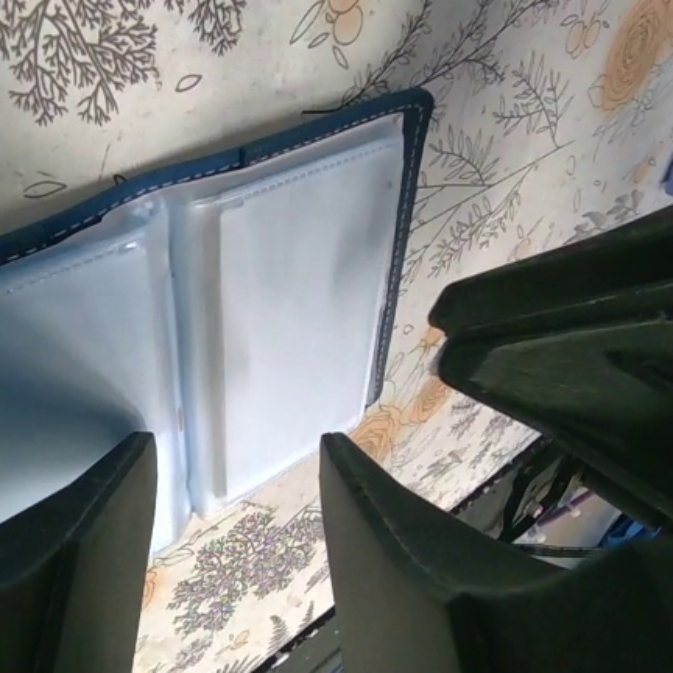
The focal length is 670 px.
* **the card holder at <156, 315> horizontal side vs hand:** left
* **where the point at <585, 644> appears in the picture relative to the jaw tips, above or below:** below
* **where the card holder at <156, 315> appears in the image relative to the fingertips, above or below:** above
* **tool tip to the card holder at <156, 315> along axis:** 1.0cm
